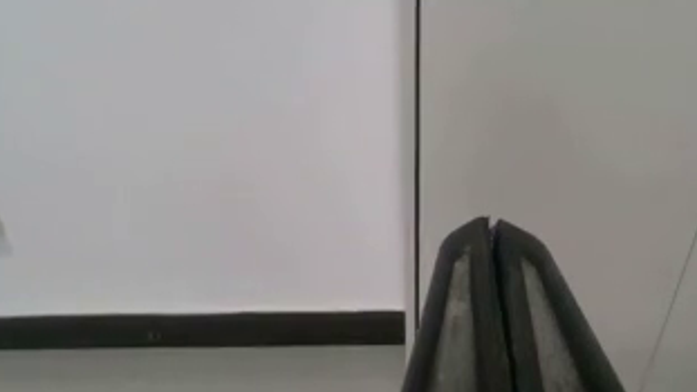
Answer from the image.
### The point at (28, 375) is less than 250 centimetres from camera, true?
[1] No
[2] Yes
[2] Yes

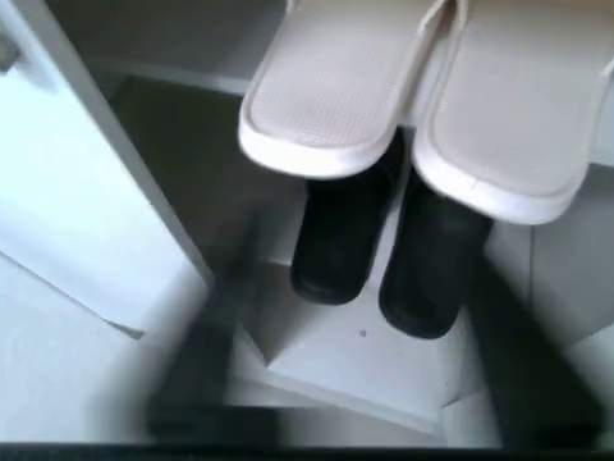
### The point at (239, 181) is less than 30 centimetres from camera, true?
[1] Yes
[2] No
[2] No

